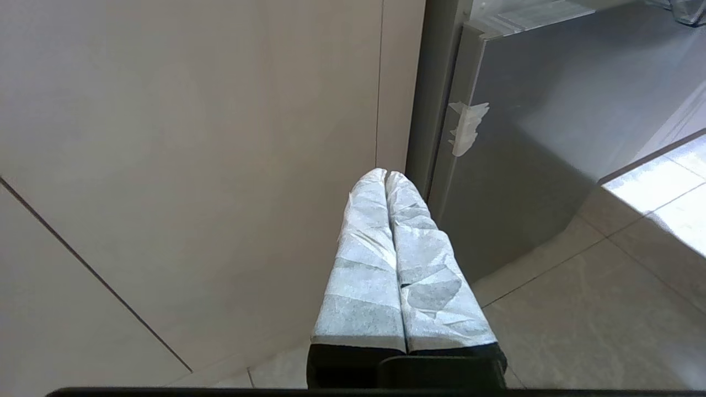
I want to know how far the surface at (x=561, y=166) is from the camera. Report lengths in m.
Roughly 0.864 metres from the viewpoint.
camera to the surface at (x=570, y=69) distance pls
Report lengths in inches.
Roughly 23.9 inches.
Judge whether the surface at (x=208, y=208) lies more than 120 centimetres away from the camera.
no
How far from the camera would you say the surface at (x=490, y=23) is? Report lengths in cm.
The surface at (x=490, y=23) sits about 50.0 centimetres away.
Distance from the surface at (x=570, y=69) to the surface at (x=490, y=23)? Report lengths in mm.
roughly 207 millimetres
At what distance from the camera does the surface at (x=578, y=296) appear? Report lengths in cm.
It's roughly 113.0 centimetres from the lens.
